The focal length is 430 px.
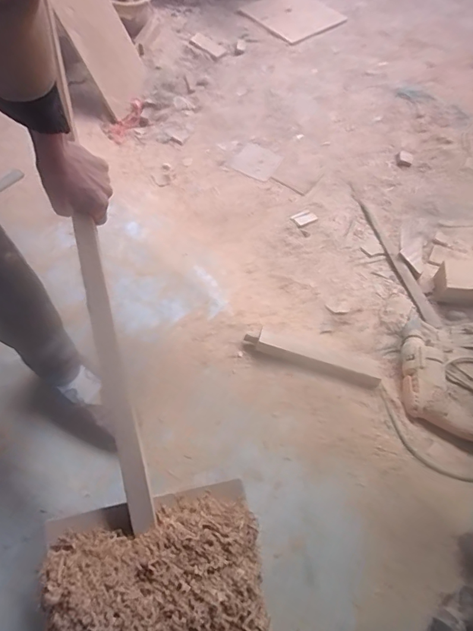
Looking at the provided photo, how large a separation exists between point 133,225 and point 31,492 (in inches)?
24.54

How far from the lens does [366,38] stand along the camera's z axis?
1.581 metres

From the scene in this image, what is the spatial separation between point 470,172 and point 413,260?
396 mm

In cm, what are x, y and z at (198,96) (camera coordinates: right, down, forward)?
(-12.1, -70.1, 137.0)

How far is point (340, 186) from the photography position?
121.8cm

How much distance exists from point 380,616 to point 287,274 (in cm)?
69.3

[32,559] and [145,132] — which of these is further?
[145,132]

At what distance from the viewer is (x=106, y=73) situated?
50.81 inches

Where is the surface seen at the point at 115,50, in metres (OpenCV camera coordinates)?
(-0.364, -0.798, 1.290)

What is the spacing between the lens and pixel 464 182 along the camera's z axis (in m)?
1.220

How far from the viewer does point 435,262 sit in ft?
3.583

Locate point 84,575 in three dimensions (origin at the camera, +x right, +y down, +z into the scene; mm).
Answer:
(-199, 341, 561)

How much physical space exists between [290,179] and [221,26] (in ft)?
2.361

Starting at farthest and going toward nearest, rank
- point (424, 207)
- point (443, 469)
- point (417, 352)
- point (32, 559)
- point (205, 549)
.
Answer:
point (424, 207) > point (417, 352) > point (443, 469) > point (32, 559) > point (205, 549)

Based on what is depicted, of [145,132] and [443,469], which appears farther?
[145,132]

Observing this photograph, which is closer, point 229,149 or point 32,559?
point 32,559

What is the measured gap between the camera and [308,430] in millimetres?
797

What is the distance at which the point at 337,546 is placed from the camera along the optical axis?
70.2 cm

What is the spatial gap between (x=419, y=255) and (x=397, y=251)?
5.5 cm

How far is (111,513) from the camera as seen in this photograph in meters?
0.611

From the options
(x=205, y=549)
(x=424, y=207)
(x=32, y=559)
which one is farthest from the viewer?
(x=424, y=207)

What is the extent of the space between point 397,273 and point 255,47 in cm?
92.6

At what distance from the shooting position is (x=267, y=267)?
105.3cm
